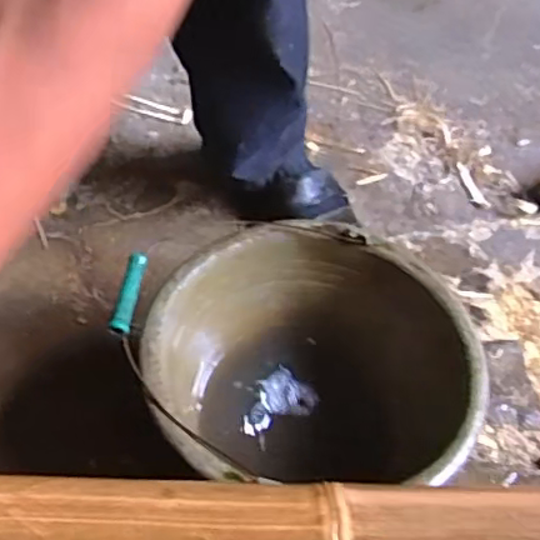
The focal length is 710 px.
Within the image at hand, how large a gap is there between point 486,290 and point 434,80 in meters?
0.39

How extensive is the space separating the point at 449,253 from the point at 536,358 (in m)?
0.17

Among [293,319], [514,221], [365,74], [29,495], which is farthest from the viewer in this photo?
[365,74]

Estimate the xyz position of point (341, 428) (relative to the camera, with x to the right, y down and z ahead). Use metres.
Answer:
(0.076, 0.166, 0.726)

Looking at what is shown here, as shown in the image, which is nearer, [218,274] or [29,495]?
[29,495]

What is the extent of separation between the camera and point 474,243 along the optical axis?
0.93 meters

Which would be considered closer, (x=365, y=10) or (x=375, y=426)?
(x=375, y=426)

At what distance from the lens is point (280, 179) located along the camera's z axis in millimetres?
868

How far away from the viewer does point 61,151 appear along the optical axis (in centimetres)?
27.4

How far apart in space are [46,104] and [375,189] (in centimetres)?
74.8

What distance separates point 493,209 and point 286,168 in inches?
12.02

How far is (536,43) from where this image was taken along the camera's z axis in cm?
121.4

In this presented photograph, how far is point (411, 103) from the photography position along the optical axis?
42.36 inches

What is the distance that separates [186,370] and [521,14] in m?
0.93

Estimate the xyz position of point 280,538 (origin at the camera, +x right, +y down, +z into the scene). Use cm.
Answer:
(0.5, 13.0, 33.0)

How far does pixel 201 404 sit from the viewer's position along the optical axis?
0.70 meters

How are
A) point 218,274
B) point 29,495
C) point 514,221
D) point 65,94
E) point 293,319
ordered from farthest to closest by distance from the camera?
point 514,221 → point 293,319 → point 218,274 → point 29,495 → point 65,94

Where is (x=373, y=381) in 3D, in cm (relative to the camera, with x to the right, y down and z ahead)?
(10.5, 11.4, 70.5)

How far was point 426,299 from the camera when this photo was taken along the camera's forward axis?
64.7 cm

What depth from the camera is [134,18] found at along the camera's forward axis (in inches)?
10.49

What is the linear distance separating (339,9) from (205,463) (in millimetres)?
922

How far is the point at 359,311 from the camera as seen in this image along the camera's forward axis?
2.366ft

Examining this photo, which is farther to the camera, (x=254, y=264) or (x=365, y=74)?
(x=365, y=74)
